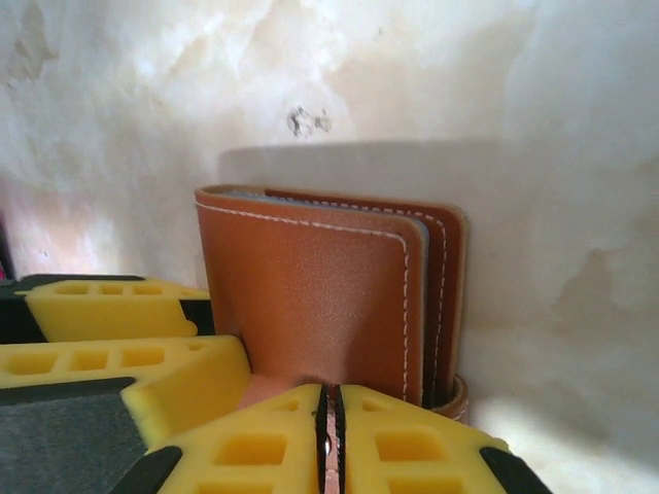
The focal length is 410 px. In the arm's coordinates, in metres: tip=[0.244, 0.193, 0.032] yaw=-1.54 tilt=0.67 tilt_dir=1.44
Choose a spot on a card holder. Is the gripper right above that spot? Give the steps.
Card holder: pixel (309, 293)
Spot straight below the gripper: (385, 356)
Gap right in the picture: about -0.010 m
Gap up in the picture: about 0.023 m
Picture right, in the arm's axes = (cos(yaw), sin(yaw)) = (cos(-1.54), sin(-1.54)) = (0.031, -1.000)
Picture up, in the arm's axes = (-sin(yaw), cos(yaw)) = (1.000, 0.031)
Move = gap right * picture right + gap up * picture up = -0.010 * (0.031, -1.000) + 0.023 * (1.000, 0.031) = (0.023, 0.011) m
New position = tip + move = (0.244, 0.193) + (0.023, 0.011) = (0.267, 0.204) m
Length of the move = sqrt(0.023^2 + 0.011^2) = 0.025 m
Lined up (within 0.02 m)? 0.025 >= 0.02, so no
